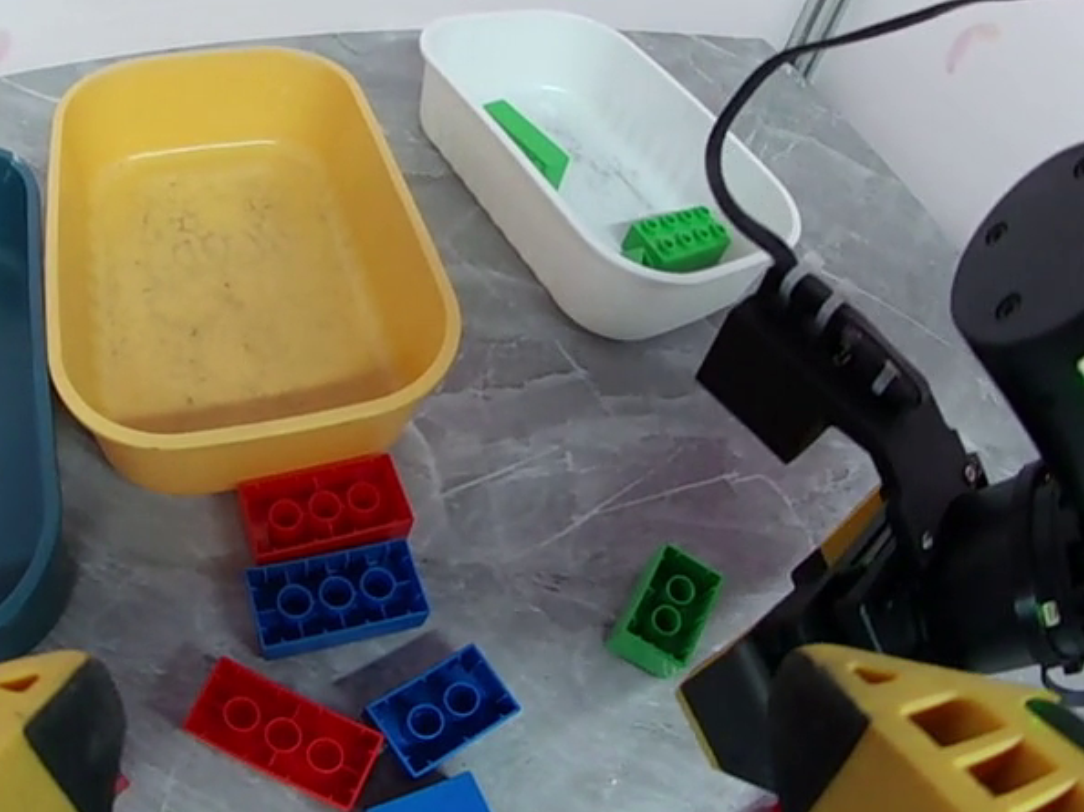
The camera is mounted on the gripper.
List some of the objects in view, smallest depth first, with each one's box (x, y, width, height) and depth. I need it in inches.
1. red toy brick: [184, 659, 199, 153], 9.2 in
2. blue toy brick: [367, 644, 153, 133], 10.1 in
3. blue toy brick: [246, 540, 183, 119], 11.1 in
4. green toy brick: [606, 546, 117, 131], 11.4 in
5. red toy brick: [239, 454, 175, 112], 11.9 in
6. yellow plastic bin: [46, 49, 414, 445], 14.8 in
7. green toy brick: [622, 206, 108, 66], 17.3 in
8. green toy brick: [484, 100, 85, 88], 17.4 in
9. white plastic bin: [420, 11, 379, 330], 20.2 in

